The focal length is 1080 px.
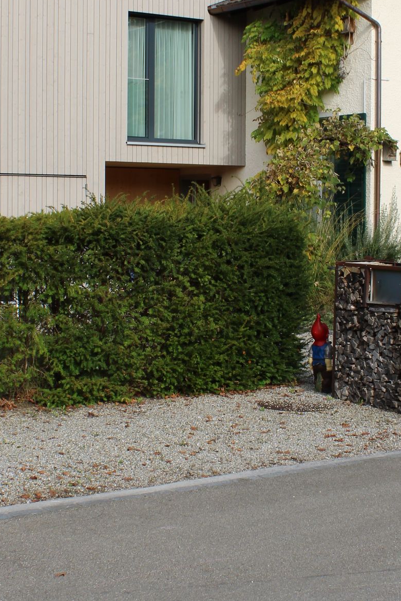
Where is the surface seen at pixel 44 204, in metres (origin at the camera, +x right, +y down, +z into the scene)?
(-2.62, -1.62, 18.26)

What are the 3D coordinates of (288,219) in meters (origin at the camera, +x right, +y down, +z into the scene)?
(0.96, -0.88, 11.77)

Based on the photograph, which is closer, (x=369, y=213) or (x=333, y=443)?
(x=333, y=443)

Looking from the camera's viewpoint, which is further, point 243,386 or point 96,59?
point 96,59

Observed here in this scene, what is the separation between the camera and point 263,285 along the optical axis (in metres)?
11.4

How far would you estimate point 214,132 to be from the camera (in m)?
20.3

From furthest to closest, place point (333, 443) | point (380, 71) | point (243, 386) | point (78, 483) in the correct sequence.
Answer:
point (380, 71), point (243, 386), point (333, 443), point (78, 483)

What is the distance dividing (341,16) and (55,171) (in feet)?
18.3

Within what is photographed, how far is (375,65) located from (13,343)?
10.2m

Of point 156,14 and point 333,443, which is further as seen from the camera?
point 156,14

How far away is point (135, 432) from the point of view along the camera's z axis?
9608mm

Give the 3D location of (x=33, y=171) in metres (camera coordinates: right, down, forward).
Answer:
(-2.79, -2.16, 18.11)

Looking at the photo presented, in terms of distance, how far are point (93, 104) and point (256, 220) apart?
26.2 ft

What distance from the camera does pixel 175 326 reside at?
11011 mm

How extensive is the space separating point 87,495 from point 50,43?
472 inches

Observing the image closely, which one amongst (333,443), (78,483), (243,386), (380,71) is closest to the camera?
(78,483)

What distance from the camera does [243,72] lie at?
20.3m

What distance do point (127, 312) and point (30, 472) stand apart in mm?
2747

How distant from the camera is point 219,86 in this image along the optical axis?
20.3 meters

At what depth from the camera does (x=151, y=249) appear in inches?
425

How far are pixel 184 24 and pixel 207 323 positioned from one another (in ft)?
33.9

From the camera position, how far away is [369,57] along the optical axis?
1830cm

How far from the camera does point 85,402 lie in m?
10.6
